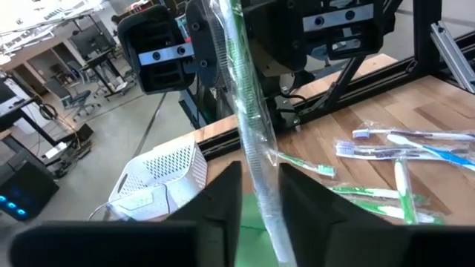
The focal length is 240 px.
Moving the toothbrush at <398, 139> over to the green cloth at <254, 254> requires a horizontal shift in the frame to the left.
In image terms, the vertical direction the toothbrush at <398, 139> must move to reach the green cloth at <254, 254> is down.
